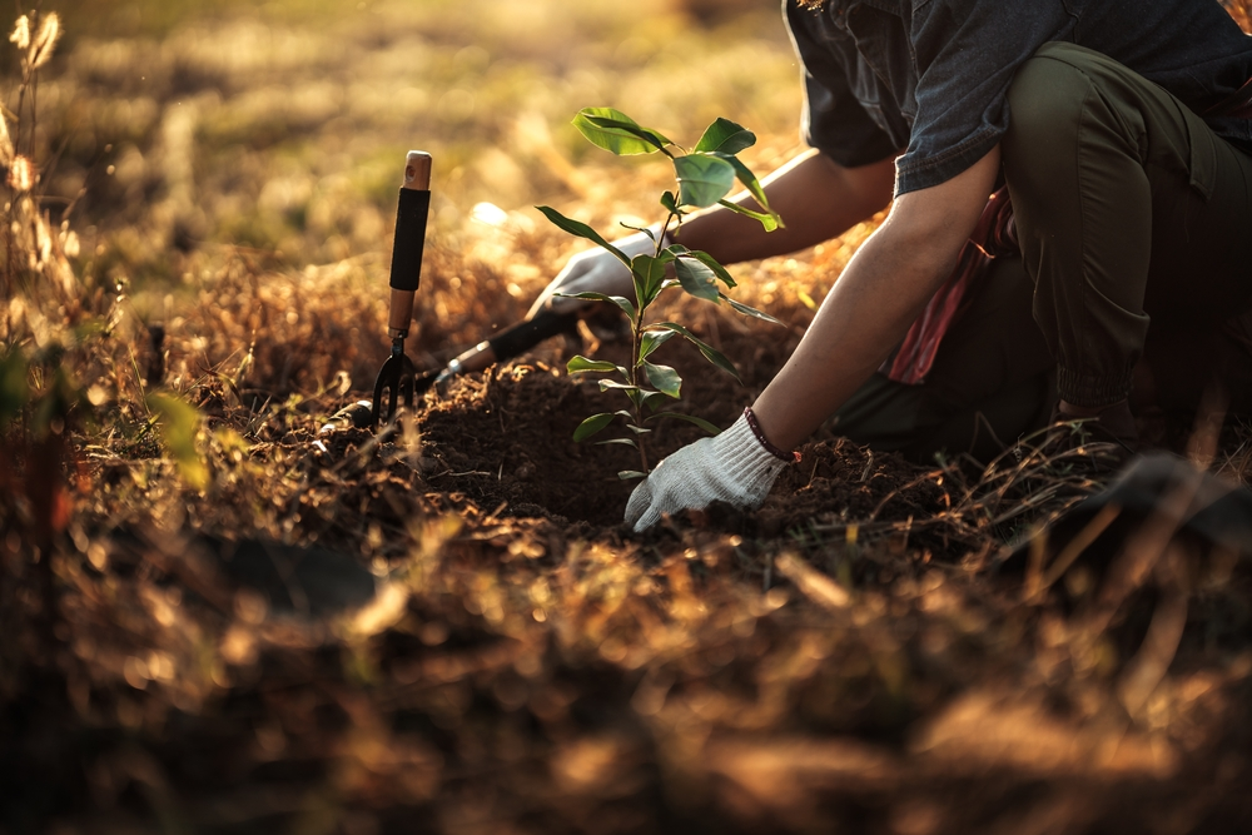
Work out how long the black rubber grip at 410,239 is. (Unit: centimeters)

It's 9.7cm long.

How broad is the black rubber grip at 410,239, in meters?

Looks like 0.028m.

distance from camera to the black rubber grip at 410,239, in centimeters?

The camera is 131.0cm from the black rubber grip at 410,239.

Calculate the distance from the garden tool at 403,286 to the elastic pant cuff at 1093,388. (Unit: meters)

They're about 0.676m apart.

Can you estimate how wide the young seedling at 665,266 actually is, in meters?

Probably around 0.231m.

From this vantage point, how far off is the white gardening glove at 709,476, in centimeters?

121.6cm or so.

